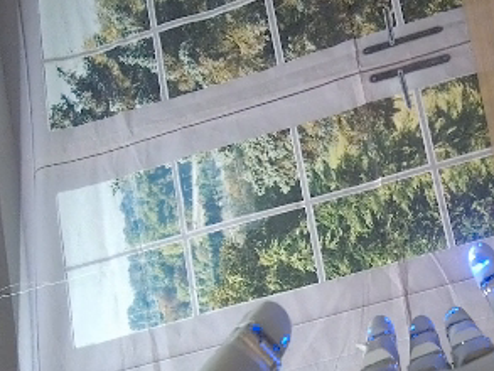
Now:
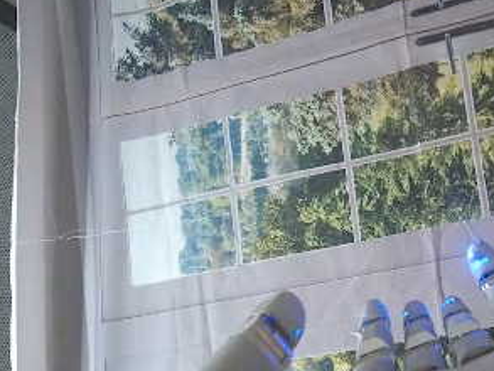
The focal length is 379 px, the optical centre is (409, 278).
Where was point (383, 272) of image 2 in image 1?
[351, 311]
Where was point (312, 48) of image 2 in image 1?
[264, 87]
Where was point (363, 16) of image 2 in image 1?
[314, 54]
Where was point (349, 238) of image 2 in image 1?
[313, 278]
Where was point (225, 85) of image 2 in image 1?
[172, 128]
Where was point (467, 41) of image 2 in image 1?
[420, 76]
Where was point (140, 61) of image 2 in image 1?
[78, 107]
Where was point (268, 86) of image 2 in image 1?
[220, 128]
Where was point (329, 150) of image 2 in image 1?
[287, 190]
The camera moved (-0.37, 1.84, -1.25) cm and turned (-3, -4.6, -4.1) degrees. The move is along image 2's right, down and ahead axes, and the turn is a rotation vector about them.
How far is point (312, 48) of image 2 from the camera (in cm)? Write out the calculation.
In image 1: (264, 87)
Lens distortion: small, but non-square pixels can throw off triangulation
Estimated depth ≈ 59.8 cm
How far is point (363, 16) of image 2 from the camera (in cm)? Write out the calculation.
In image 1: (314, 54)
Lens distortion: small, but non-square pixels can throw off triangulation
Estimated depth ≈ 58.6 cm
